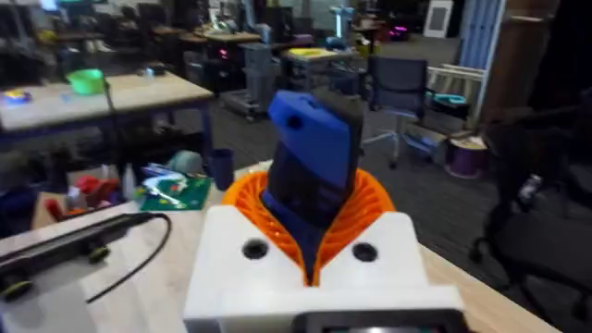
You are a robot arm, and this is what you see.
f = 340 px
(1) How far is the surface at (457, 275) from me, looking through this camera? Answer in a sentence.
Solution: The depth is 27.0 inches.
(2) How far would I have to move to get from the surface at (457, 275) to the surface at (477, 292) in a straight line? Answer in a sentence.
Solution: My estimate is 2.0 inches.
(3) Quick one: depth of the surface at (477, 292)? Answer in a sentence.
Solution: It's about 25.4 inches away.
